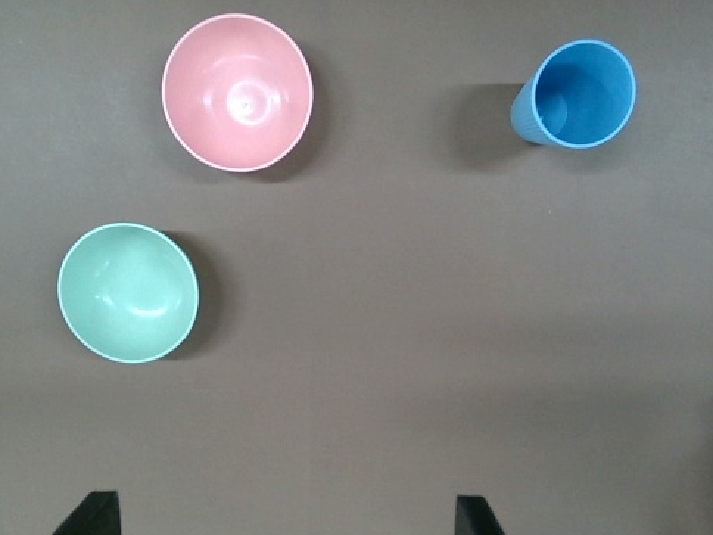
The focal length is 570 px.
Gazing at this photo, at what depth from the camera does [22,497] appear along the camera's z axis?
607 millimetres

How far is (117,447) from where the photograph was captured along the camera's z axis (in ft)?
1.976

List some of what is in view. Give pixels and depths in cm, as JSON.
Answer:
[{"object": "green bowl", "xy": [127, 291], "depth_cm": 57.3}]

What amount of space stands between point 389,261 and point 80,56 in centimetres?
36.4

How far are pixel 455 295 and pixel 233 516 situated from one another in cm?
34.6

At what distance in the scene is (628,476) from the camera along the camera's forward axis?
0.619 meters

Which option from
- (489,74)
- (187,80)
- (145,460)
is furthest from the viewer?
(145,460)

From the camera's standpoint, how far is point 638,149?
1.893 feet

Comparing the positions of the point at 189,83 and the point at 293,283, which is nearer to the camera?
the point at 189,83

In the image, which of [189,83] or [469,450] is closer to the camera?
[189,83]

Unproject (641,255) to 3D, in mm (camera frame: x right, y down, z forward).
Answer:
(288, -11, 590)

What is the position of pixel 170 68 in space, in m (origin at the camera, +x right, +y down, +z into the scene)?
(-0.166, -0.177, 0.509)

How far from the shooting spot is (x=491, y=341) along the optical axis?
0.597 metres

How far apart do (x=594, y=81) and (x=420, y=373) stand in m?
0.318

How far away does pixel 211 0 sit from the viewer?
0.550 m

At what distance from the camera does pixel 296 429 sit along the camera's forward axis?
0.604m

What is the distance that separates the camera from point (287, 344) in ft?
1.944

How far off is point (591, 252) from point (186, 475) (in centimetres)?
49.0
